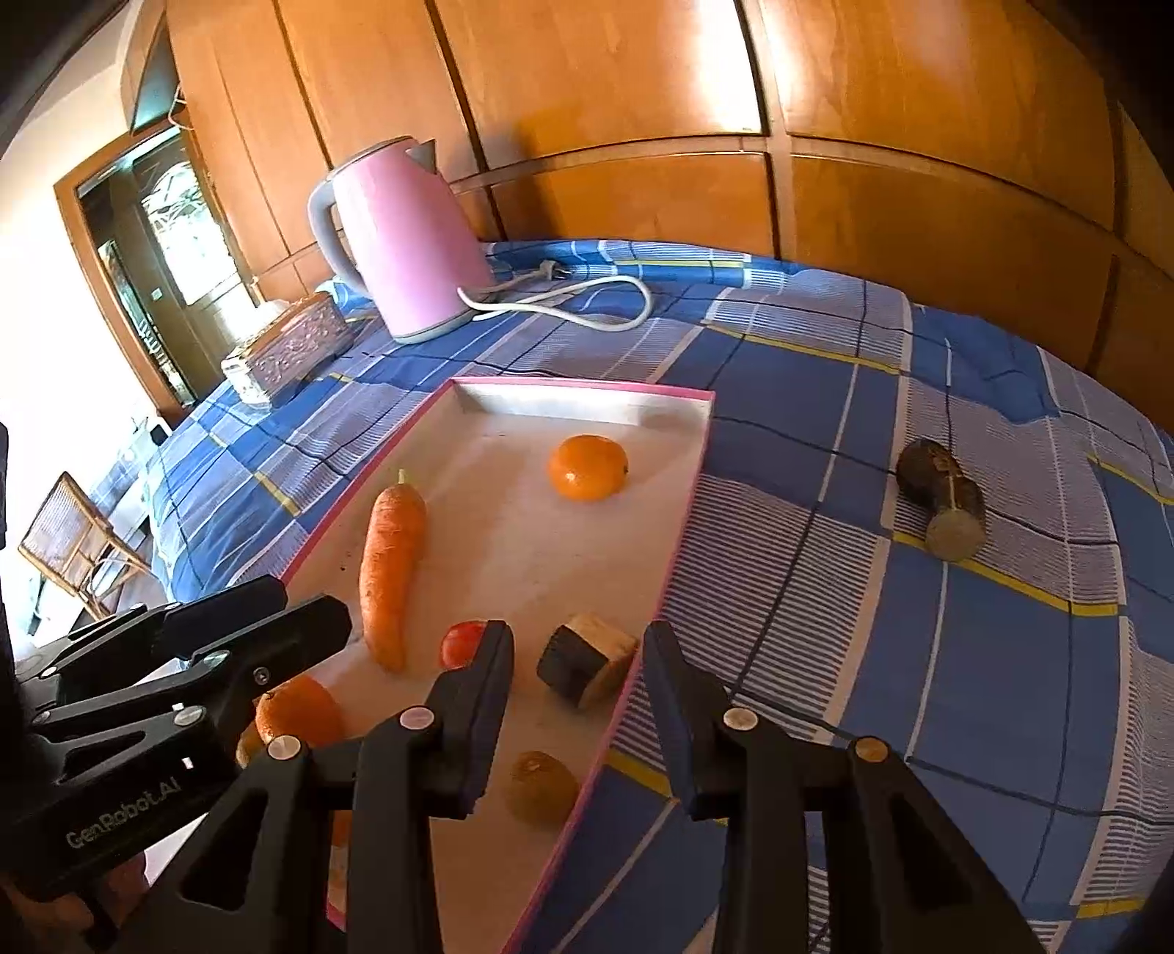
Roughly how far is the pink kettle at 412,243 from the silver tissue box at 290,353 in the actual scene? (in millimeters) ~230 millimeters
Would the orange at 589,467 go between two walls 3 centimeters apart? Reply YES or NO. NO
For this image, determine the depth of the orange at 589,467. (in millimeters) Its depth is about 218 millimeters.
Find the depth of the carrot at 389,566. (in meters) It's roughly 0.203 meters from the lens.
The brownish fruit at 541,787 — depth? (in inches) Roughly 4.9 inches.
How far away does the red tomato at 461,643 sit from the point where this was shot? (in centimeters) Looks like 16.7 centimeters.
